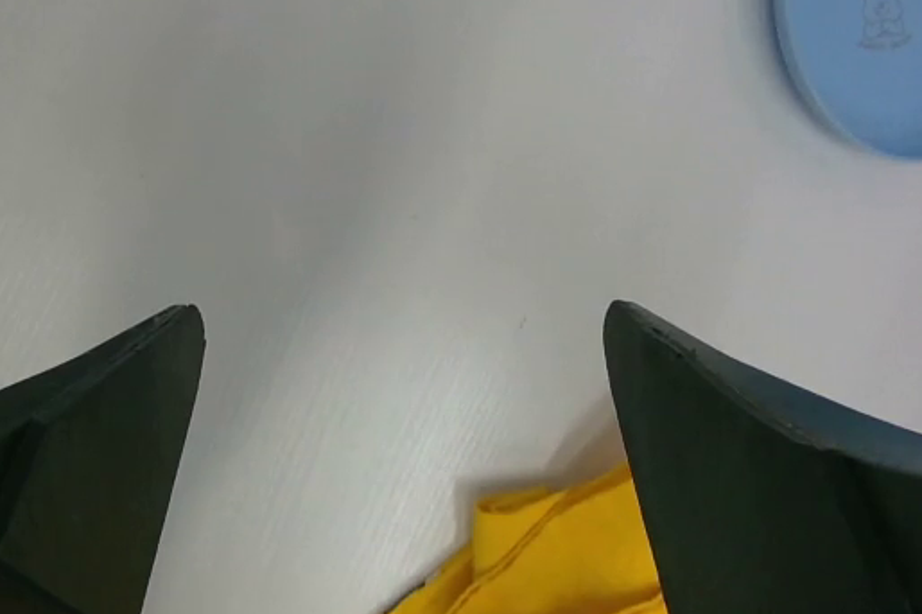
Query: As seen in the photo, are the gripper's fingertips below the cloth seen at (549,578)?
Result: No.
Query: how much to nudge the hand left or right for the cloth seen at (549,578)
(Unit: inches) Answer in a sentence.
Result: To be in line with the cloth seen at (549,578), the fingertips should slide 3.2 inches right.
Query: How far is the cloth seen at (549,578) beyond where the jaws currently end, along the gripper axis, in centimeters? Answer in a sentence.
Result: Along the gripper's pointing direction, the cloth seen at (549,578) lies ahead of the fingertips by 1.6 centimeters.
